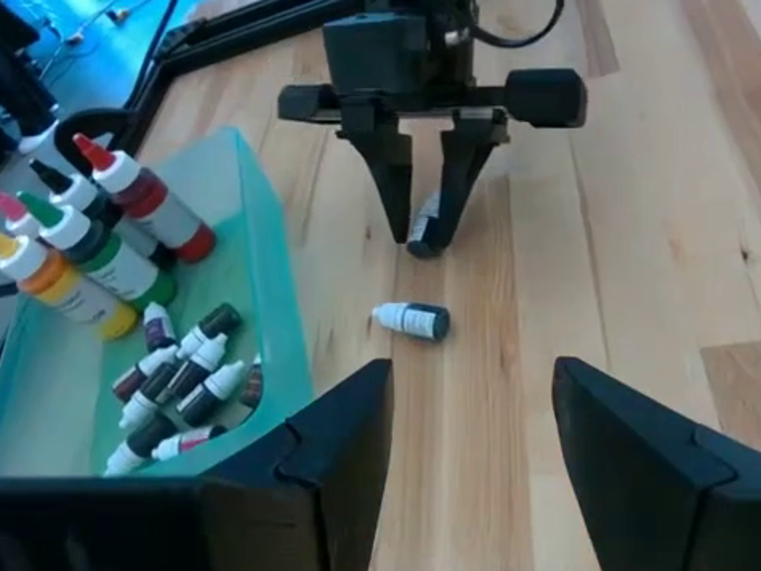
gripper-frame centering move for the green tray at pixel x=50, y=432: 27 centimeters left, then 15 centimeters down
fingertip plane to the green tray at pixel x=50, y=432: 20 centimeters
